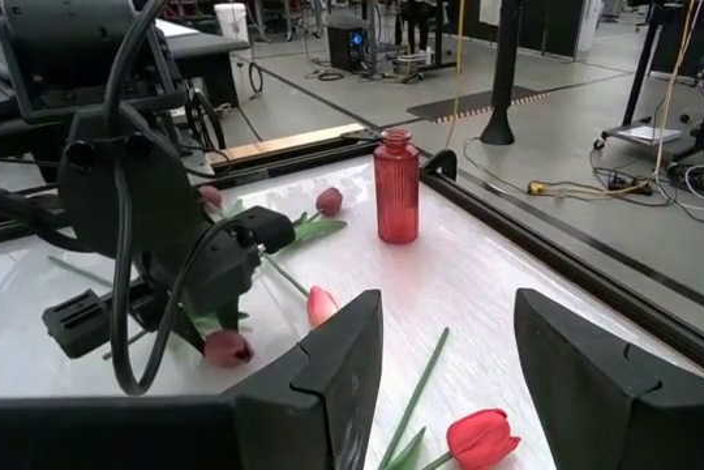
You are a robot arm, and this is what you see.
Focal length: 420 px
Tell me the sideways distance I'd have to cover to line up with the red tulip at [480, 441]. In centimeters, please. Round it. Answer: It comes to 4 centimeters right.
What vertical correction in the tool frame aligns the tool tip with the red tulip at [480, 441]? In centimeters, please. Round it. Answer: In gripper coordinates, the vertical correction needed to align with the red tulip at [480, 441] is 17 centimeters down.
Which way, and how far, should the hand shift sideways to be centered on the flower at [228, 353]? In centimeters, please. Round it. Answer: About 16 centimeters left.
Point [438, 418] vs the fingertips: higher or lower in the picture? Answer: Point [438, 418] is lower in the picture.
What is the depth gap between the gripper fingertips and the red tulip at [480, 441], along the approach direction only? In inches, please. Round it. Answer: 5 inches along the approach axis.
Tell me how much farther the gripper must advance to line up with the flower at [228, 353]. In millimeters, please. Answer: It's 200 millimeters.
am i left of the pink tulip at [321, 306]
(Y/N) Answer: N
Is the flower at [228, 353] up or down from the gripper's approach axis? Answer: For pointing at the flower at [228, 353], the required vertical shift in the tool frame is down.
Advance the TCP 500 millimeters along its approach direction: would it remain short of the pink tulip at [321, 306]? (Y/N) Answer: N
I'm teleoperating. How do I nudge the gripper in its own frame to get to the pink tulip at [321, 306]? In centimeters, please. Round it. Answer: It's 9 centimeters left, 13 centimeters down and 24 centimeters forward in the gripper's frame.
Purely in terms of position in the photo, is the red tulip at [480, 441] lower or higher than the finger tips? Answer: The red tulip at [480, 441] is lower in the photo.
